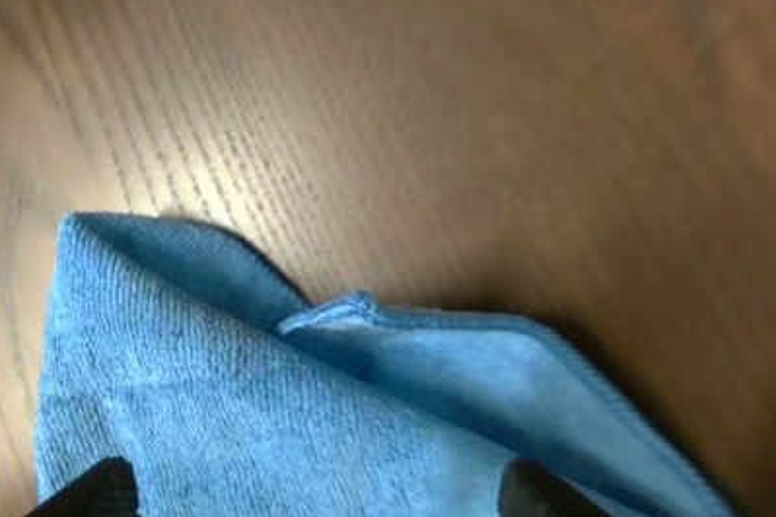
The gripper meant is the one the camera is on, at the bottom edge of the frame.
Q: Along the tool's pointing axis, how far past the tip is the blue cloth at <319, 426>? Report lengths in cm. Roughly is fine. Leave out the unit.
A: 7
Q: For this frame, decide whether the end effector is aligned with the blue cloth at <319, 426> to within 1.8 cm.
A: No
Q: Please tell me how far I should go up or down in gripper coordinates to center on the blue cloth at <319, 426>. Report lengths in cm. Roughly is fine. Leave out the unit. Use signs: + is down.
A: 4
